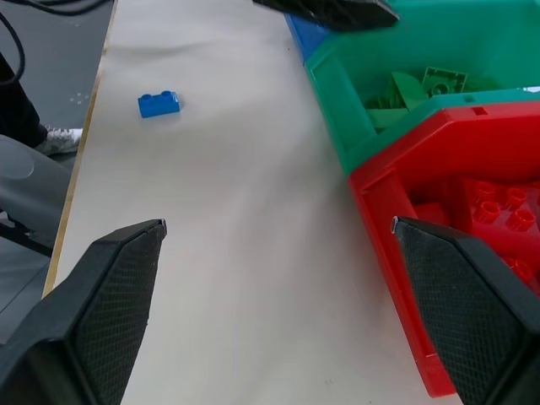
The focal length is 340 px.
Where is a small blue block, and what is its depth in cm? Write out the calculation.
Location: (164, 103)
Opposite edges: (140, 107), (177, 100)
Size in pixels = sqrt((177 - 140)^2 + (107 - 100)^2) = 38 px
True size: about 3.1 cm
Distance from the camera = focal length * true size / size in pixels = 340 * 3.1 / 38 = 27.7 cm
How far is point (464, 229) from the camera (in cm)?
17.8
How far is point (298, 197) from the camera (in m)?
0.239
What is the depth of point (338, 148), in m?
0.223
